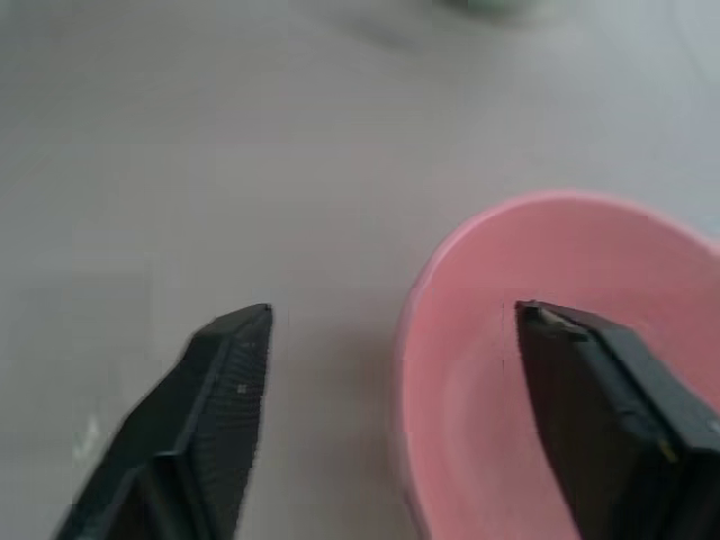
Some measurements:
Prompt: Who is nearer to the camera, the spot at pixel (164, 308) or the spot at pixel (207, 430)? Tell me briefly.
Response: The spot at pixel (207, 430) is nearer.

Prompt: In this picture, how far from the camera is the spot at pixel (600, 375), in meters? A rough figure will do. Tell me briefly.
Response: Around 0.07 m.

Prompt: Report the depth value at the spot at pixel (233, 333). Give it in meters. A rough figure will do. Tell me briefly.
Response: Depth: 0.08 m.

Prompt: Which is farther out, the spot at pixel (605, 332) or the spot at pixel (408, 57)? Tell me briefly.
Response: The spot at pixel (408, 57) is the more distant one.

